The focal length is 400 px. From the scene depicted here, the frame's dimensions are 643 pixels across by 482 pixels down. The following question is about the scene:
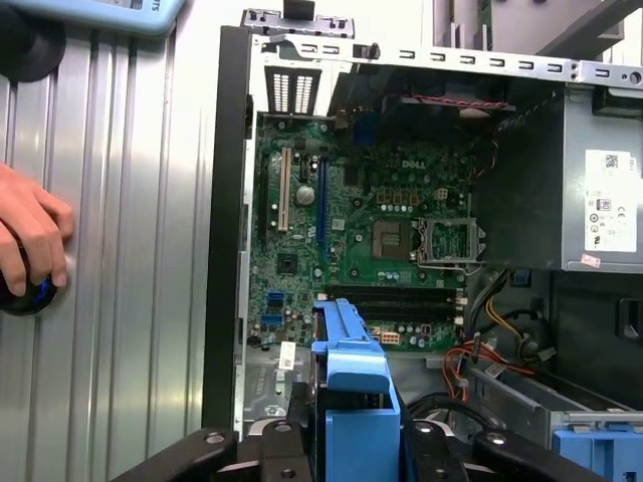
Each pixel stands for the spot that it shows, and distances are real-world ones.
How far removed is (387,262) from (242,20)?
10.36 inches

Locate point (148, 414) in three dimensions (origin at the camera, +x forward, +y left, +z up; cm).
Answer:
(42.0, 18.5, -17.9)

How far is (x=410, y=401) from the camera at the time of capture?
437mm

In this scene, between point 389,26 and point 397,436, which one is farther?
point 389,26

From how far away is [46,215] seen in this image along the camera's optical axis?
0.379m

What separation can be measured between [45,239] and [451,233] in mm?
403

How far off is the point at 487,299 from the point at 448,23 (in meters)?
0.315

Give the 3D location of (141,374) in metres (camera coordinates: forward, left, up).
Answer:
(0.420, 0.192, -0.136)

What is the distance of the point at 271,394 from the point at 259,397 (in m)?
0.011

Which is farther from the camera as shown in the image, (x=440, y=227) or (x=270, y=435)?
(x=440, y=227)

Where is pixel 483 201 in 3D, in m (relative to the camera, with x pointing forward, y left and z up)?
(0.420, -0.172, 0.048)

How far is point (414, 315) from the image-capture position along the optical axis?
424 millimetres

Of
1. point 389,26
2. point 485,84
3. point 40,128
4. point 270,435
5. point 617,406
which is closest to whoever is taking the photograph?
point 270,435

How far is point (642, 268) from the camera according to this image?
30.2 cm

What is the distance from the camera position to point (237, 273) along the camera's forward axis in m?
0.261

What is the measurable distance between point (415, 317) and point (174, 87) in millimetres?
360

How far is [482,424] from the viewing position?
354mm

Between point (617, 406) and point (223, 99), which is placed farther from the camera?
point (617, 406)

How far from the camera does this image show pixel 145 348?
421 mm

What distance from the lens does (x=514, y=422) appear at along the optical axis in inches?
13.08

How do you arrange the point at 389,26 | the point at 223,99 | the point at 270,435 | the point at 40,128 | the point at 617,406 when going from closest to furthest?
the point at 270,435 < the point at 223,99 < the point at 617,406 < the point at 40,128 < the point at 389,26

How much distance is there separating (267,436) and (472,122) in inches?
11.78

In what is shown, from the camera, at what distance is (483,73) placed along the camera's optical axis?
11.03 inches
